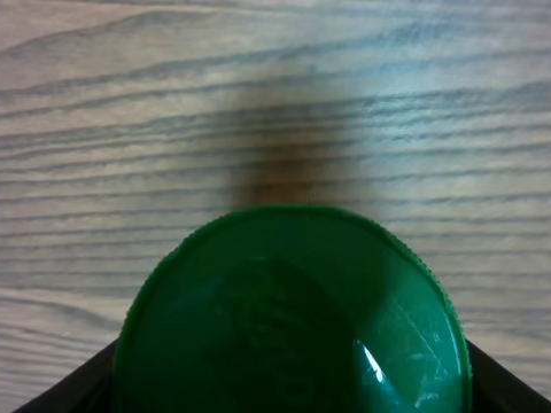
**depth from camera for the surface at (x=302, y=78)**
14.2 cm

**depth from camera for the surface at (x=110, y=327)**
17.3 cm

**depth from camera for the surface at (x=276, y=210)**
7.1 cm

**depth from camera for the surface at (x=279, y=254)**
6.7 cm

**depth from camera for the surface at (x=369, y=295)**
6.4 cm

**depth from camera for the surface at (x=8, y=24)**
15.2 cm

